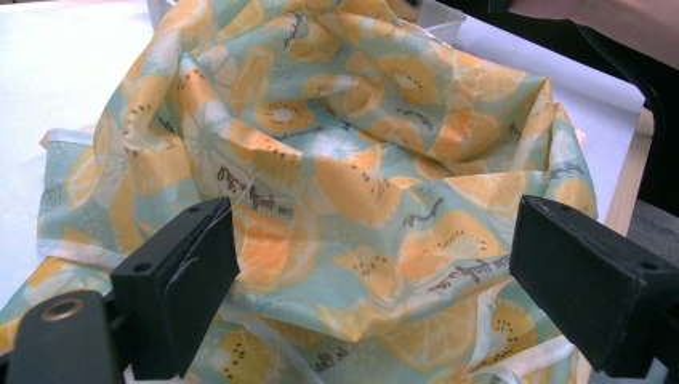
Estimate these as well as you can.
Q1. Point to a cloth bag. (Use can't see it if it's out of view.)
A1. [345, 175]

Q2. how far is the spot at pixel [188, 173] from the spot at pixel [359, 144] in real life
A2. Approximately 16.0 centimetres.

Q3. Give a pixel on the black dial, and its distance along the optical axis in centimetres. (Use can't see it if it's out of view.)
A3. can't see it

Q4. For this image, determine the depth of the spot at pixel [176, 69].
A4. Approximately 11.9 centimetres.

